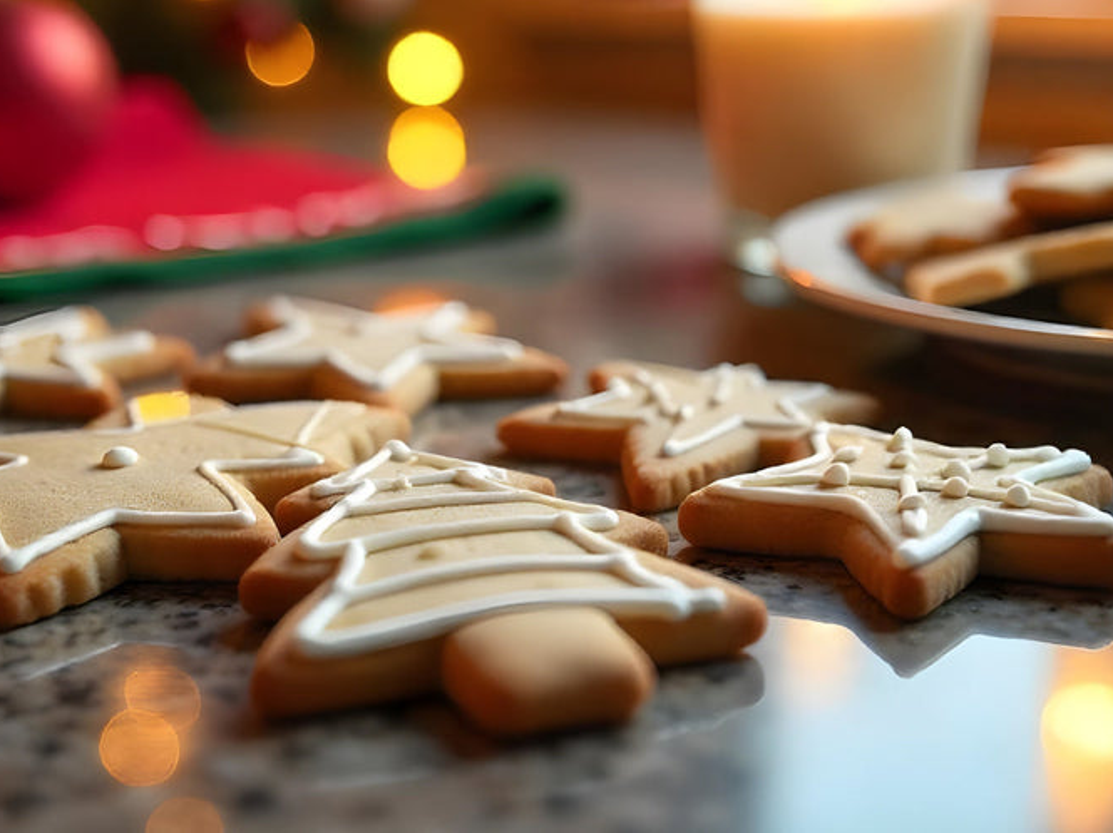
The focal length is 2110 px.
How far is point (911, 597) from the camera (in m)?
0.321
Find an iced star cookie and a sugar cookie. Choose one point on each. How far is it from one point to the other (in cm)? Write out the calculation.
Iced star cookie: pixel (107, 500), depth: about 34.6 cm
Sugar cookie: pixel (682, 424), depth: about 39.4 cm
Gap across the image: about 9.9 cm
Depth gap = 39.4 - 34.6 = 4.8 cm
Total distance = sqrt(gap across the image^2 + depth gap^2) = sqrt(9.9^2 + 4.8^2) = 11.0 cm
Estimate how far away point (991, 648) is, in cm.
31.5
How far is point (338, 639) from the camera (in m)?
0.294
